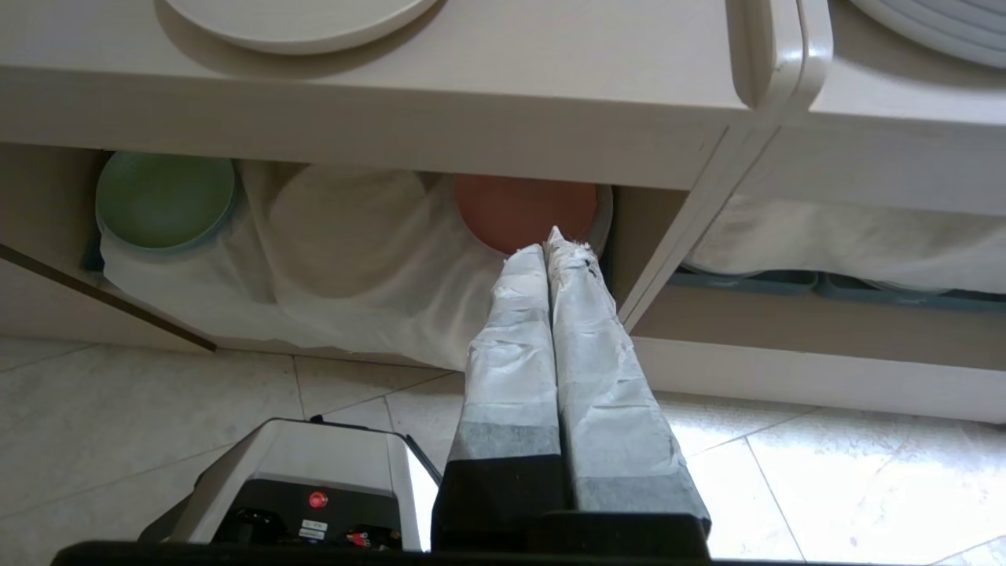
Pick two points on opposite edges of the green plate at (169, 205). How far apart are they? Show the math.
Real span ≈ 20.9 cm
Edges: (95, 200), (234, 210)
Apparent span = √((234 − 95)² + (210 − 200)²) = 139 px
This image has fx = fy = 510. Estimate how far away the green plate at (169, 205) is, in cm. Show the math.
Distance = focal length × real span / apparent span = 510 × 20.9 / 139 = 76.7 cm
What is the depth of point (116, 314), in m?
0.854
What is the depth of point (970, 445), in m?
1.057
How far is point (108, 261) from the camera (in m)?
0.735
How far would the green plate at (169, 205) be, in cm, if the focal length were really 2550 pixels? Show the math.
Distance = focal length × real span / apparent span = 2550 × 20.9 / 139 = 383.4 cm
